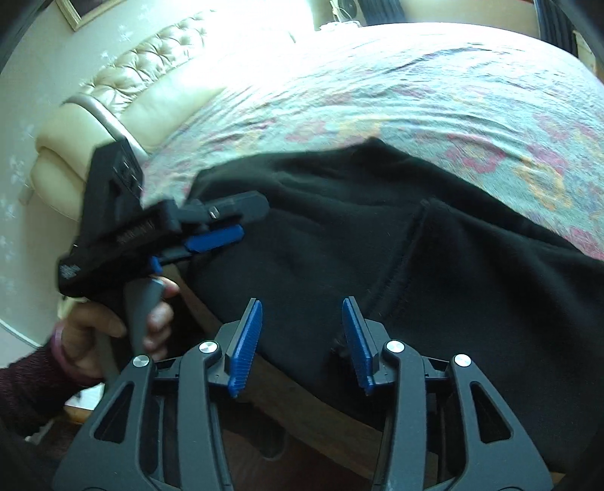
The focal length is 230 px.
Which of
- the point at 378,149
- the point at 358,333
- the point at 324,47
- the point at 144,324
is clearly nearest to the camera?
the point at 358,333

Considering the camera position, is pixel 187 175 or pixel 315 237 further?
pixel 187 175

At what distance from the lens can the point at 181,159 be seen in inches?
22.79

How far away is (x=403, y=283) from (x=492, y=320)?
74 mm

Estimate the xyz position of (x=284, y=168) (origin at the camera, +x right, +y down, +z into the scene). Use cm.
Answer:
(-2.2, -9.2, 27.8)

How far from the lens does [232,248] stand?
22.9 centimetres

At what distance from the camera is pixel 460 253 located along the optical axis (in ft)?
0.441

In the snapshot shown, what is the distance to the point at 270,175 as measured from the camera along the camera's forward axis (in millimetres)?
269

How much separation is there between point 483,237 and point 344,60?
707 millimetres

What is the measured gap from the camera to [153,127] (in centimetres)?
77.6

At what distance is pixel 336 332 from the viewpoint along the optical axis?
151 mm

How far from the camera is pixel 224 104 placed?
76.4 centimetres

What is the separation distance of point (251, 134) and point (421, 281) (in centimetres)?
44.3

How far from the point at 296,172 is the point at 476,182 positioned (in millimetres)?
205

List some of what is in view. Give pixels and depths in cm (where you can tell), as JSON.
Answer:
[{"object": "cream tufted headboard", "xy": [124, 75]}, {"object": "pants", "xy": [340, 235], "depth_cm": 19.7}]

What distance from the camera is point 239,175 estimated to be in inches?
11.23

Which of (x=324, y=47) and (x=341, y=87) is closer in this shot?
(x=341, y=87)

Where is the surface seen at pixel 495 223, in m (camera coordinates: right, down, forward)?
(0.159, -0.016, 0.142)
